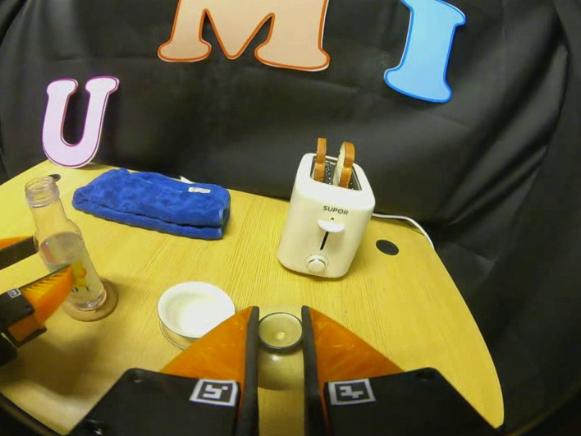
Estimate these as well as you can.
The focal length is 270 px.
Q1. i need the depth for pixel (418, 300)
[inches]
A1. 16.5 inches

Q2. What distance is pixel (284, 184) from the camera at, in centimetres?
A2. 65.4 centimetres

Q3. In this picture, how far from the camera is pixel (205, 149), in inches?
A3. 24.6 inches

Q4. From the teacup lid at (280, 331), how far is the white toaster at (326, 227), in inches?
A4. 9.7 inches

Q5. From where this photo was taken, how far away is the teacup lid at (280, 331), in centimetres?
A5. 13.2 centimetres

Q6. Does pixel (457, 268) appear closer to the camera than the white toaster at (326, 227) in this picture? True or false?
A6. false

